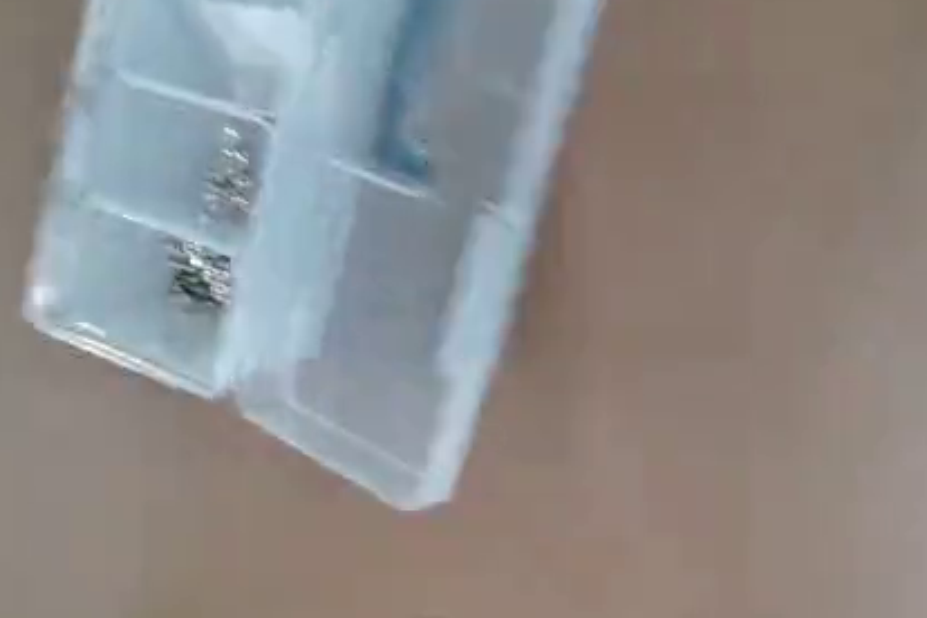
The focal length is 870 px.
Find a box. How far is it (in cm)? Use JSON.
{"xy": [341, 137], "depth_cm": 35.0}
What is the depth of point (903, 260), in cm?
36.3
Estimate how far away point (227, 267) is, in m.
0.353
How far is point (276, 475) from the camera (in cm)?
47.3
